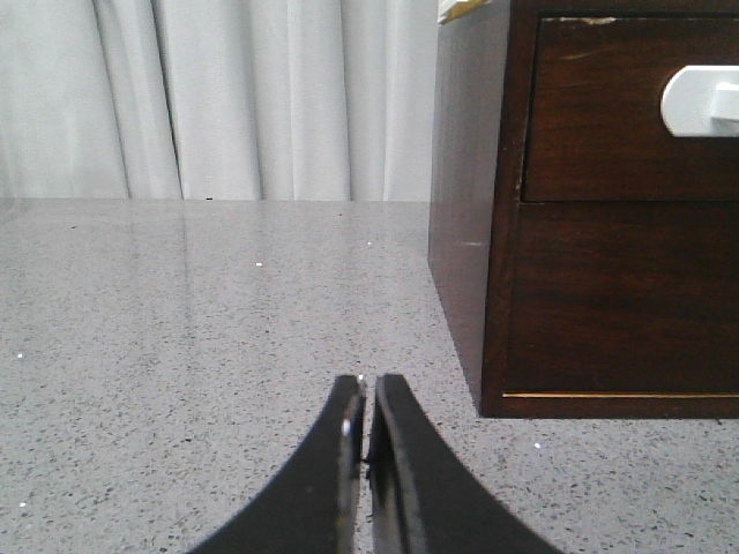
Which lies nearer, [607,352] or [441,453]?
[441,453]

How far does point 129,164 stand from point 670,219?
0.690 m

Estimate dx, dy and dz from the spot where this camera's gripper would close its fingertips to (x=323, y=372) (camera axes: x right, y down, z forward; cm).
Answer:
(-2.8, 3.9, 23.1)

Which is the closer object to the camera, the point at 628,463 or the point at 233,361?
the point at 628,463

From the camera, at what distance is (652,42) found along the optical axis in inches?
9.64

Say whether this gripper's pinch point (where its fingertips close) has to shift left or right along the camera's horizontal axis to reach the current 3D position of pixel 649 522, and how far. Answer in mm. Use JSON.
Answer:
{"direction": "right", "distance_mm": 115}

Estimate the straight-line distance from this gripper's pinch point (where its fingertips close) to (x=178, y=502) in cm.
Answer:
16.8

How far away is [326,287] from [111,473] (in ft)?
0.788

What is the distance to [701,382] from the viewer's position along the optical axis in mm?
296

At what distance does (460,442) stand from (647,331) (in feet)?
0.356

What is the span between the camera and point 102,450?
277mm

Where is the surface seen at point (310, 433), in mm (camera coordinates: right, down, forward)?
(-9, 28, 88)

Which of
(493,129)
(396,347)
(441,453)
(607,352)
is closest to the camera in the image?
(441,453)

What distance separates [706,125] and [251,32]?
0.589 m

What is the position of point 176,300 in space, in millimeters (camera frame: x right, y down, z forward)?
(-153, 37, 450)

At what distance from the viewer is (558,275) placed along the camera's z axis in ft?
0.910

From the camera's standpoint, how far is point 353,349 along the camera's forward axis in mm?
376

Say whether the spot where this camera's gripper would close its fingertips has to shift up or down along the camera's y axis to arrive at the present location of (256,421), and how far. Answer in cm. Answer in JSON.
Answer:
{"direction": "down", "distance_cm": 5.5}

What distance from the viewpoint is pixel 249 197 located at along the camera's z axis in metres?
0.772

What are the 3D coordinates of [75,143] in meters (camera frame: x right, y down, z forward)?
(-0.388, -0.145, 0.756)

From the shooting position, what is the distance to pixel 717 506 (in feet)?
0.801

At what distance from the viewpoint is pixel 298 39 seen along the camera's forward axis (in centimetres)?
69.4

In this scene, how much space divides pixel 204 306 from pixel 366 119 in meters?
0.394

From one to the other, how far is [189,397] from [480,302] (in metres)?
0.169

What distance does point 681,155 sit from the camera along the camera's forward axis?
25.9cm

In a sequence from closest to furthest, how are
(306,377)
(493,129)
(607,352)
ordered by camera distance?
(493,129)
(607,352)
(306,377)

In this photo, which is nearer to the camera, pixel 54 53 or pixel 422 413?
pixel 422 413
